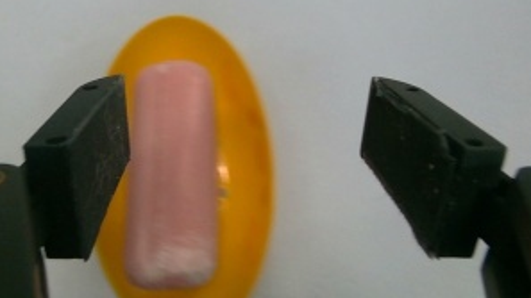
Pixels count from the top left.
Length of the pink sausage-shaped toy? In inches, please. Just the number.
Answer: 3.1
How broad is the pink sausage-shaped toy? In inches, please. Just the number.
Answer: 1.1
